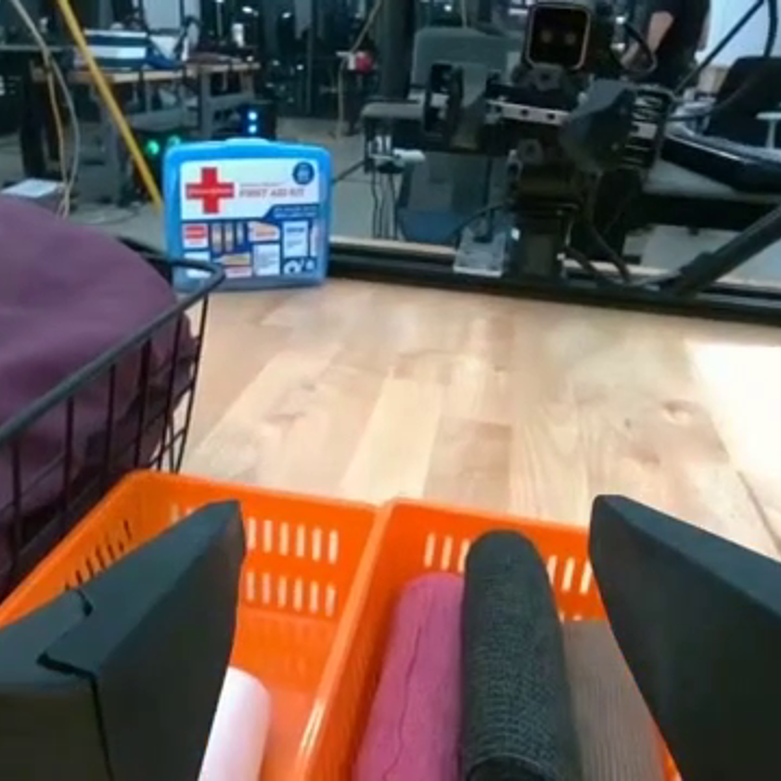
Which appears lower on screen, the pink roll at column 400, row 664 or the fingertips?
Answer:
the pink roll at column 400, row 664
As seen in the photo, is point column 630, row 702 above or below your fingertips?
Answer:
below
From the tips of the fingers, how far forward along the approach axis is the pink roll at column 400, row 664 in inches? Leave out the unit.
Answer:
3.8
